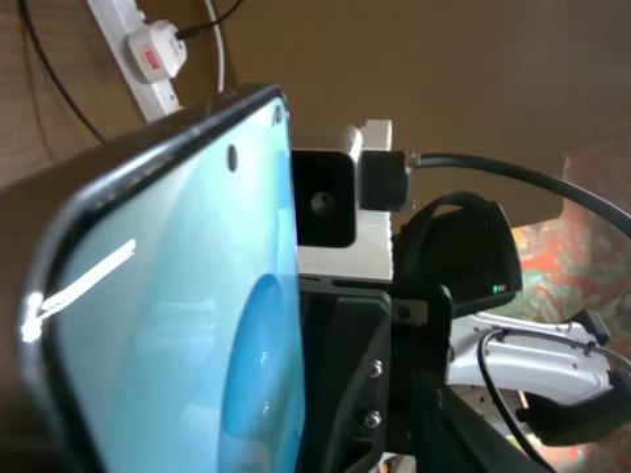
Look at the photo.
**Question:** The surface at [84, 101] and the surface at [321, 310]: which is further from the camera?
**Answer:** I think the surface at [84, 101].

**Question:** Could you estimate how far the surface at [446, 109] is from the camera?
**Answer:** Looks like 33.3 in.

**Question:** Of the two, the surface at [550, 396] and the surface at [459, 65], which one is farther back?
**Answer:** The surface at [459, 65] is the farther one.

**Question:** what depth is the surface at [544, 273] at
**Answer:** About 99.3 in from the camera.

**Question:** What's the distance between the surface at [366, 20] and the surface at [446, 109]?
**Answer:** Somewhere around 9.1 in.

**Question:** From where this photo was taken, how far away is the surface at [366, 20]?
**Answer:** 30.8 in or so.

